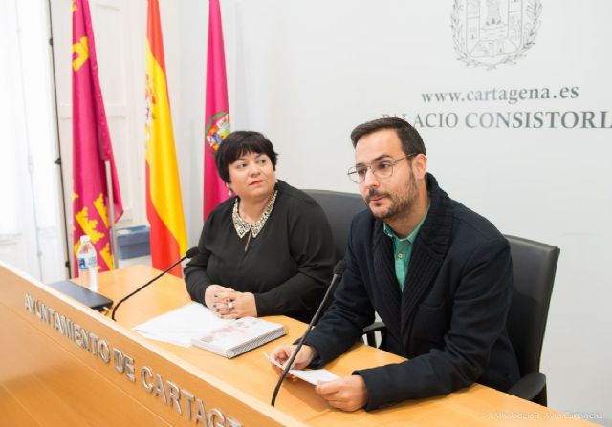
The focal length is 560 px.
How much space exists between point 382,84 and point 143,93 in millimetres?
1946

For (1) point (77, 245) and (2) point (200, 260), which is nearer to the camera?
(2) point (200, 260)

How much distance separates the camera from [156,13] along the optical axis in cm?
338

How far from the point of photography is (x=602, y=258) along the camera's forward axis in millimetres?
2209

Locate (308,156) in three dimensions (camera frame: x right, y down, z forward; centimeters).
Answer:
(1, -34, 330)

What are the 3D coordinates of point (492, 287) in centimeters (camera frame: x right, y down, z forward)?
(45, 18, 133)

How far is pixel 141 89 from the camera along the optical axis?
13.1 ft

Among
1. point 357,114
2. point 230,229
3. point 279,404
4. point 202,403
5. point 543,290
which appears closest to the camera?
point 202,403

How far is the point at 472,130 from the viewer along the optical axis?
8.23ft

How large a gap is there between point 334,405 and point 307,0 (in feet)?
8.27

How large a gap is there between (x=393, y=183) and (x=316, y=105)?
6.12 ft

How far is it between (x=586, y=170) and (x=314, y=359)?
1421 millimetres

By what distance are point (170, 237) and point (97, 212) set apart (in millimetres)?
470

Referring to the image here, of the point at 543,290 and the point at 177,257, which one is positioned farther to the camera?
the point at 177,257

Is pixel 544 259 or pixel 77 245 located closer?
pixel 544 259

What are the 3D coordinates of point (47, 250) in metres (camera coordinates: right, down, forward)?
(-1.82, 0.26, 3.93)

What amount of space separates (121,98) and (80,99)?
763mm

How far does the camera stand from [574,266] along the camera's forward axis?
230 cm

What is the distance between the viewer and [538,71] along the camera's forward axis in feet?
7.41

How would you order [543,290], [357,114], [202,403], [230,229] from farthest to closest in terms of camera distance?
[357,114]
[230,229]
[543,290]
[202,403]

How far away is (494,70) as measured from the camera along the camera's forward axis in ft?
7.84

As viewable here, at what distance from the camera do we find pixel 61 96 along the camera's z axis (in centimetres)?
358

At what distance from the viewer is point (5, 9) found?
354 cm
